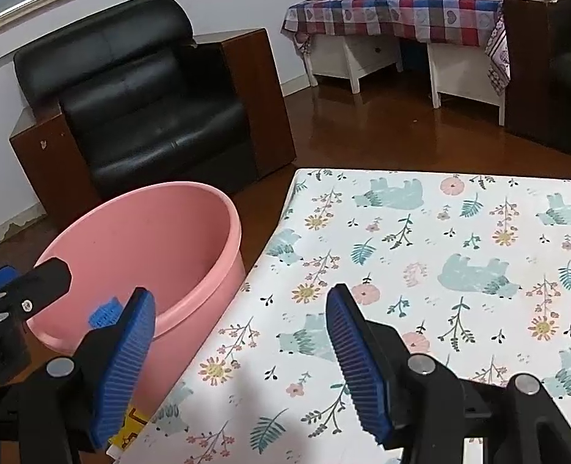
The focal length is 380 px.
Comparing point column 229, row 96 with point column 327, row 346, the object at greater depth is point column 229, row 96.
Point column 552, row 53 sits 93.6 centimeters from the camera.
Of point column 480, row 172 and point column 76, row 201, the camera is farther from point column 480, row 172.
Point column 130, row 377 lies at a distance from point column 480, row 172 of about 132.7 centimeters.
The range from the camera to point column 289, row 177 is 139.4 centimeters.
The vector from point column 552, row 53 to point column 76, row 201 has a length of 164.3 centimeters.
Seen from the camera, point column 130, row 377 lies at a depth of 8.9 centimeters.
